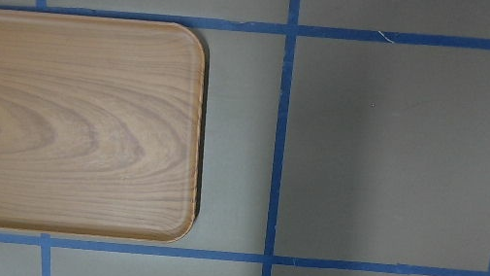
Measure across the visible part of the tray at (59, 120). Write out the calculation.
Physical size: about 22.7 cm
Edge pixels: (48, 231), (64, 14)
Size in pixels = sqrt((64 - 48)^2 + (231 - 14)^2) = 218 px
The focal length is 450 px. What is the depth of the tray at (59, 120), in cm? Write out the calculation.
Distance from the camera = focal length * physical size / size in pixels = 450 * 22.7 / 218 = 46.9 cm
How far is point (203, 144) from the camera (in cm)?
46.3
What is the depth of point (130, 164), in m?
0.468
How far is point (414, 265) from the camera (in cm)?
48.8
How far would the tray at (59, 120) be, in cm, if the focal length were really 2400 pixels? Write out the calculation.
Distance from the camera = focal length * physical size / size in pixels = 2400 * 22.7 / 218 = 249.9 cm
